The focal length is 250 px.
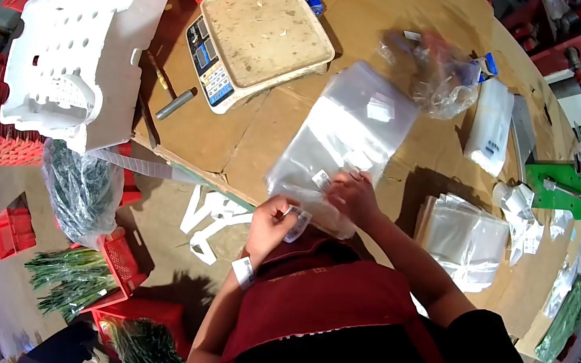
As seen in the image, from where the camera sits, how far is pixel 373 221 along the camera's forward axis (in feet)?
1.465

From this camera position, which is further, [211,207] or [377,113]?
[211,207]

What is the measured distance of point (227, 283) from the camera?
37.1 cm

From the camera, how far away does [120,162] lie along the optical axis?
0.584 m

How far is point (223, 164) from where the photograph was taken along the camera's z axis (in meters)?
0.525

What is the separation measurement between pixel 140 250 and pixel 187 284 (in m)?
0.397

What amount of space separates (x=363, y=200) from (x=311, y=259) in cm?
15.4

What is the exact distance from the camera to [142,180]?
137.2 cm

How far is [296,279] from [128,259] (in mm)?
1456

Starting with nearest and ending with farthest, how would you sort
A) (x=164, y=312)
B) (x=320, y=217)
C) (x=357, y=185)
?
(x=357, y=185) → (x=320, y=217) → (x=164, y=312)

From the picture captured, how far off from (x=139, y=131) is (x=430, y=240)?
743 mm

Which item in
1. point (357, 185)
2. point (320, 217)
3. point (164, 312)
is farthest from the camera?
point (164, 312)

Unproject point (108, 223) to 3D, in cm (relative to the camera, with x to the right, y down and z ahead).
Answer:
(-82.5, 17.6, 89.1)

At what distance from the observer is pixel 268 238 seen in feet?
1.294

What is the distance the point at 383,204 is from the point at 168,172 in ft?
2.437

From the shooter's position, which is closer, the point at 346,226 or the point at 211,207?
the point at 346,226

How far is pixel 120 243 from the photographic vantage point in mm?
1257

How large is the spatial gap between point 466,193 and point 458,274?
22.2 centimetres

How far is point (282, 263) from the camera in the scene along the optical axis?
1.605 feet

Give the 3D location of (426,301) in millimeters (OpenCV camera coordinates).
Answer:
(238, 200, 342)

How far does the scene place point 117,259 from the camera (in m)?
1.182

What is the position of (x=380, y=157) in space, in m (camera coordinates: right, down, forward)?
(0.198, -0.054, 0.520)
